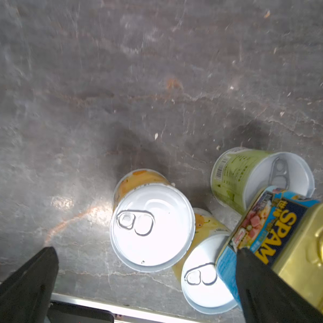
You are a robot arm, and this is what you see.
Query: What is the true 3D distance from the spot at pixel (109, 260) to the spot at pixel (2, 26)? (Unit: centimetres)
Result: I'd say 25.8 centimeters.
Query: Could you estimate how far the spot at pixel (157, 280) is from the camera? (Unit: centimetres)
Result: The camera is 23.5 centimeters from the spot at pixel (157, 280).
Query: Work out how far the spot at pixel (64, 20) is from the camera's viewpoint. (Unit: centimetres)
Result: The depth is 17.0 centimeters.
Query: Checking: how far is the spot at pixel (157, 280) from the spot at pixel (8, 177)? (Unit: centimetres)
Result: Straight line: 20.8 centimeters.
